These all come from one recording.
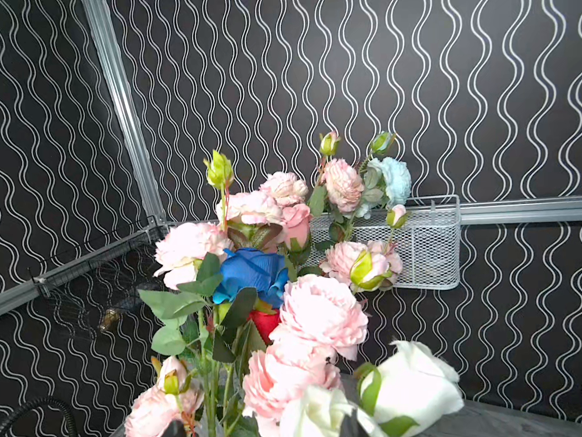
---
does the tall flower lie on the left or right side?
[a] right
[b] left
[b]
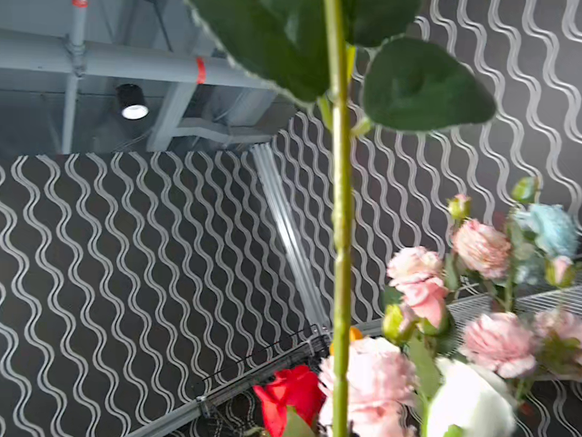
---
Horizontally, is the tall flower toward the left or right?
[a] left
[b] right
[b]
